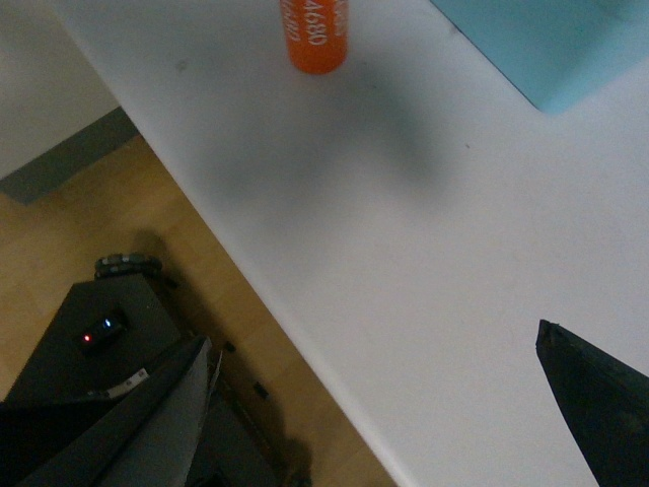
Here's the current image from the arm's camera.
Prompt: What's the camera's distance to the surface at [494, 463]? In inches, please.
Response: about 8.7 inches

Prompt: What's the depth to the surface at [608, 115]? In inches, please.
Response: about 11.1 inches

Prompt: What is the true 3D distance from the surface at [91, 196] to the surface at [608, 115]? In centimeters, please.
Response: about 127.6 centimeters

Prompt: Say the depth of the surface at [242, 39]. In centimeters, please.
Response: about 30.9 centimeters

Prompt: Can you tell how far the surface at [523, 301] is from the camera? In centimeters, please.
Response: about 24.7 centimeters

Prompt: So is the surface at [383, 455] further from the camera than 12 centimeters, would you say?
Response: yes

